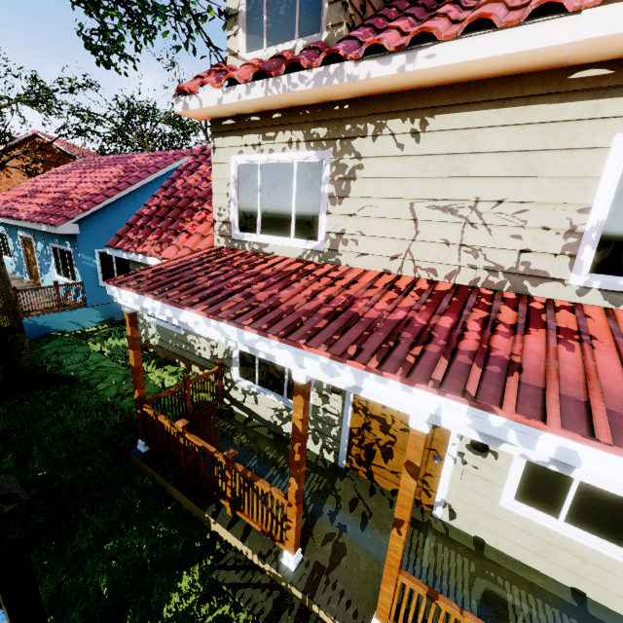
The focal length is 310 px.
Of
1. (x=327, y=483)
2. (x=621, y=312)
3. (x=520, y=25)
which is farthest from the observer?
(x=327, y=483)

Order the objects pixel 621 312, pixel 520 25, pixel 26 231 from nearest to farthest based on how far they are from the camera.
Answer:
pixel 520 25, pixel 621 312, pixel 26 231

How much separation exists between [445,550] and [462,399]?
3469mm

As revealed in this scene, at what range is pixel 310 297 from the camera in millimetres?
3695

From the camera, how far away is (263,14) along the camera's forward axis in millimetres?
4539

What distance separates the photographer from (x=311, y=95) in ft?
13.4

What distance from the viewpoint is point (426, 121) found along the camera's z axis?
144 inches

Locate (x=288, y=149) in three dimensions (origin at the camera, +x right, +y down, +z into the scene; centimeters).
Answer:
(-35, -247, 474)

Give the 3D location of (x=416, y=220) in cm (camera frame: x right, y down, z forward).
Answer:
(133, -116, 396)

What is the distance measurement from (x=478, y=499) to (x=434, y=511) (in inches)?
28.5

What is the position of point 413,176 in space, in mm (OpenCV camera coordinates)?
(1260, -1670, 3857)

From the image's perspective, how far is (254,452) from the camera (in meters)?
5.73

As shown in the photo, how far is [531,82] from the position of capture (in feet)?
10.1

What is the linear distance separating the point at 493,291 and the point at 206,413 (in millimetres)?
5879

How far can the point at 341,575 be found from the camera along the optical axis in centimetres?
385

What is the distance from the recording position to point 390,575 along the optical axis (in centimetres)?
306

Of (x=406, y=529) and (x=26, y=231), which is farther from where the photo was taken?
(x=26, y=231)

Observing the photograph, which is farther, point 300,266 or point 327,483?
point 327,483

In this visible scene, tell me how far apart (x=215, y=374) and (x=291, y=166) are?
4.43 m

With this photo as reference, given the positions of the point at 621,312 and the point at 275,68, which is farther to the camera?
the point at 275,68

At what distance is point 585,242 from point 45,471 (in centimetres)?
859

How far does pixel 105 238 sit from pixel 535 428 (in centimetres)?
1379

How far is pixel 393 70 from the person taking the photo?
3301 mm
